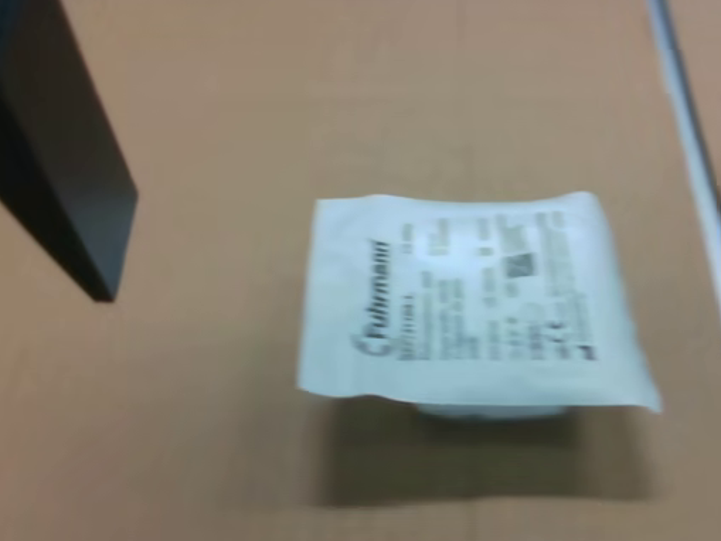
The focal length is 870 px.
(1) How wide is the packet from the gripper's point of view in inches?
Solution: 3.4
(2) The packet is how far from the camera in inches?
Solution: 9.1
